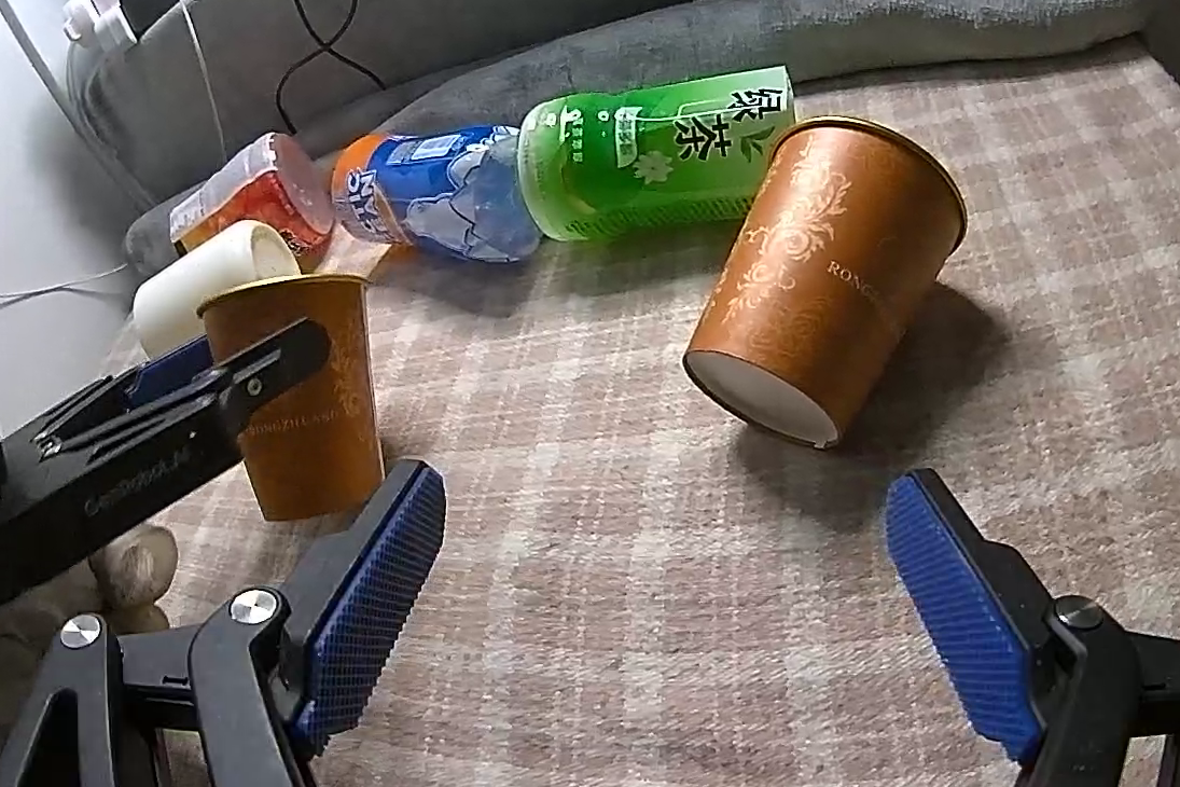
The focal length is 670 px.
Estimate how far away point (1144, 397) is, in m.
0.163
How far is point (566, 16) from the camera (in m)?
0.376
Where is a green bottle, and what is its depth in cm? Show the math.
Pixel: (676, 153)
Endpoints: (649, 88), (667, 226)
Size in pixels = √((667 − 649)² + (226 − 88)²) = 139 px
Actual size ≈ 5.7 cm
Distance = focal length × actual size ÷ size in pixels = 670 × 5.7 ÷ 139 = 27.5 cm
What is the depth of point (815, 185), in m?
0.185
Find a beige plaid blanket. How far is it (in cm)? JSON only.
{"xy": [664, 751], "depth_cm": 14.5}
